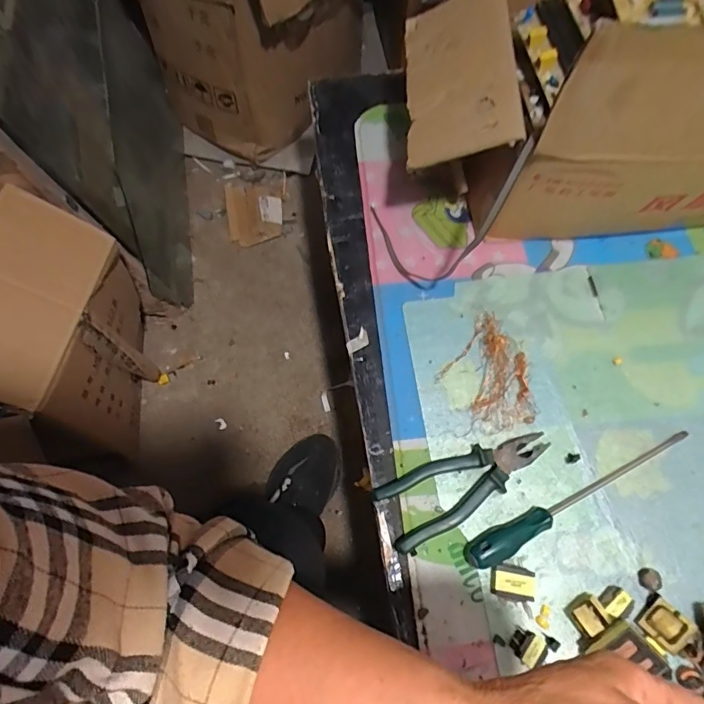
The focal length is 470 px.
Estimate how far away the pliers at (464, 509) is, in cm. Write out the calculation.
Opposite edges: (395, 548), (542, 432)
True size across the view ≈ 20.5 cm
Apparent size = √((542 − 395)² + (548 − 432)²) = 187 px
Depth = focal length × true size / apparent size = 470 × 20.5 / 187 = 51.5 cm
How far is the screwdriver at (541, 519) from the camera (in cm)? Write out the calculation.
Opposite edges: (475, 568), (681, 431)
True size across the view ≈ 26.3 cm
Apparent size = √((681 − 475)² + (568 − 431)²) = 247 px
Depth = focal length × true size / apparent size = 470 × 26.3 / 247 = 50.0 cm
